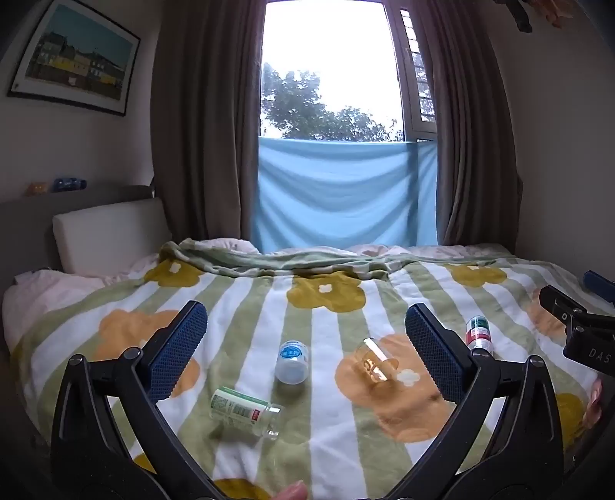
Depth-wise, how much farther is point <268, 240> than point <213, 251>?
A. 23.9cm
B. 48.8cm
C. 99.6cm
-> B
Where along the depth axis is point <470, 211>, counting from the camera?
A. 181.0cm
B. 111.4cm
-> B
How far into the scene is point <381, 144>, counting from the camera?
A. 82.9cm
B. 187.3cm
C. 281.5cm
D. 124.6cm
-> D
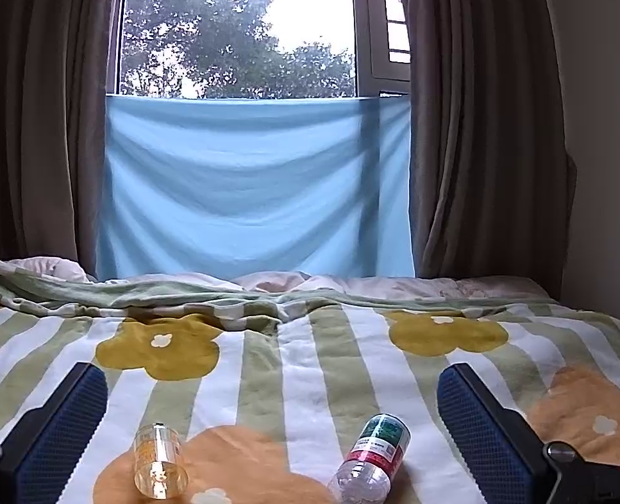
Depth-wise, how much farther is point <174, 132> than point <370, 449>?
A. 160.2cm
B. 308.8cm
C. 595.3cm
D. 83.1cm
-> D
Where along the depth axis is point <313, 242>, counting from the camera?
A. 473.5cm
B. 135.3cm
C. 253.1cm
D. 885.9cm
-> B
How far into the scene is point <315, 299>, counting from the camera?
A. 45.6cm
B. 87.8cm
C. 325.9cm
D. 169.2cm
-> B
